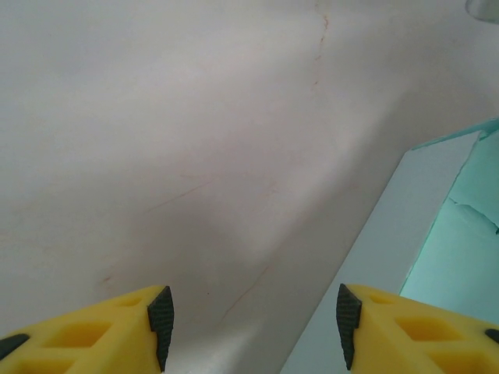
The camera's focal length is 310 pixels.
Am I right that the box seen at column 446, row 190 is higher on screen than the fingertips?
yes
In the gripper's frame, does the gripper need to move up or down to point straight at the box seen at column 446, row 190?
up
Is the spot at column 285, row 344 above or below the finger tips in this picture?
below
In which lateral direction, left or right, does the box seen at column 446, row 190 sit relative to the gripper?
right
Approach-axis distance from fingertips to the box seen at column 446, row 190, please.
2.4 centimeters
